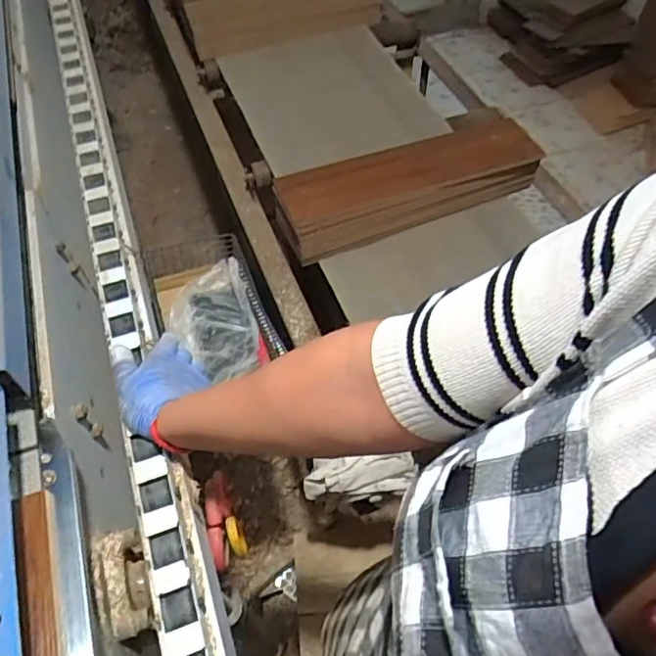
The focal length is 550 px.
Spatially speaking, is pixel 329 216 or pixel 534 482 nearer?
pixel 534 482

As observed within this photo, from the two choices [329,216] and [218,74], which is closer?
[329,216]

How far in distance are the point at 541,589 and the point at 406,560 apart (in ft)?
0.332

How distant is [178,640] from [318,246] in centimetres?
65.2

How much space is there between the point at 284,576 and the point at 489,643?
1193 millimetres

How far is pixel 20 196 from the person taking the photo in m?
0.724

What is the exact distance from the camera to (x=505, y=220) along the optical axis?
111.5 cm

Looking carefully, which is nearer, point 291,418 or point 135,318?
point 291,418

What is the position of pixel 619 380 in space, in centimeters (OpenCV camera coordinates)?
(12.3, 2.2, 23.1)

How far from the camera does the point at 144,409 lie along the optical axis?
20.26 inches

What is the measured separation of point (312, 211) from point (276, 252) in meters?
0.172

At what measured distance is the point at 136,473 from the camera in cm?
51.2

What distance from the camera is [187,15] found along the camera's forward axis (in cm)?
138.3

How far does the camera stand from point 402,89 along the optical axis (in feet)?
4.391

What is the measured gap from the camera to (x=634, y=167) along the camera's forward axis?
246.9 centimetres

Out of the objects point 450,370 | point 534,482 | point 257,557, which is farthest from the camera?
point 257,557

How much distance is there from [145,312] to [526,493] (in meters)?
0.516

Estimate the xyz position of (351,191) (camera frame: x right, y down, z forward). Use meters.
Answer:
(0.040, -0.236, 0.948)

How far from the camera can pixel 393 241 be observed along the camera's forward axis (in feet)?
3.344

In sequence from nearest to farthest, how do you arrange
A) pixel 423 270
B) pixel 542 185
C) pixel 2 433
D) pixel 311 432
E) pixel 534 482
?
pixel 534 482, pixel 311 432, pixel 2 433, pixel 423 270, pixel 542 185

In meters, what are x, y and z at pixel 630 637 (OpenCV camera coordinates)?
(0.112, 0.115, 0.203)

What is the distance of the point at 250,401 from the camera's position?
0.435m

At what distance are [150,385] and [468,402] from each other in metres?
0.331
